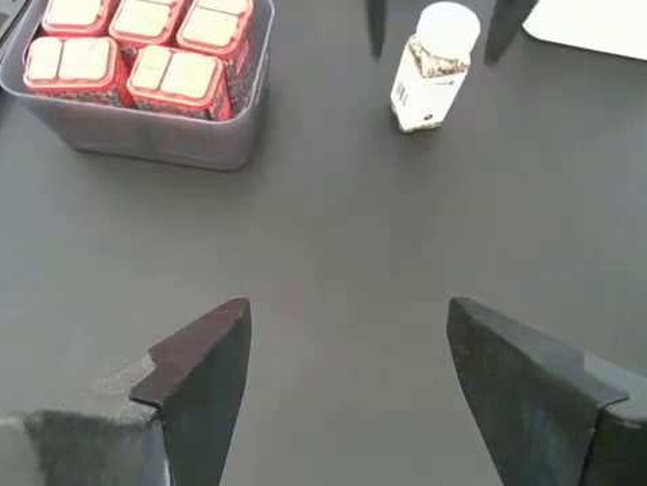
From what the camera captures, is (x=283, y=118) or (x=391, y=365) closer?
(x=391, y=365)

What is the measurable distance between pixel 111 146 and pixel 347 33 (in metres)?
0.27

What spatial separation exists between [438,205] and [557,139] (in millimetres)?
146

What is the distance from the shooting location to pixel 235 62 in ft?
1.17

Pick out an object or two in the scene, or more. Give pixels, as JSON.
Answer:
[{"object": "clear bin", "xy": [143, 128]}]

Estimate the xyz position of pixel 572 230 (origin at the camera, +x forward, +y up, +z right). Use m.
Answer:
(0.397, 0.011, 0.222)

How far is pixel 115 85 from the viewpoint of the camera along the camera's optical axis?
0.33 metres

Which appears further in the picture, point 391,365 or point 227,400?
point 391,365

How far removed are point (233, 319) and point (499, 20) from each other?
0.776 ft

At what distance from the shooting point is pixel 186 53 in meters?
0.33

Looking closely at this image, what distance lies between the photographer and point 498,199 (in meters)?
0.40

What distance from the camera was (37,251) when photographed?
35.4 centimetres

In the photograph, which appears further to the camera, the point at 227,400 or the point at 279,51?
the point at 279,51

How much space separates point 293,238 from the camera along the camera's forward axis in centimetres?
37.5

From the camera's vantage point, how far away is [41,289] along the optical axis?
1.126 feet

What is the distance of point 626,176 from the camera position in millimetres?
423

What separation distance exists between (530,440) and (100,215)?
378mm

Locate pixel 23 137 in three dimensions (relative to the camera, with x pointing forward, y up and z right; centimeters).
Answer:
(39.3, 9.8, -27.9)
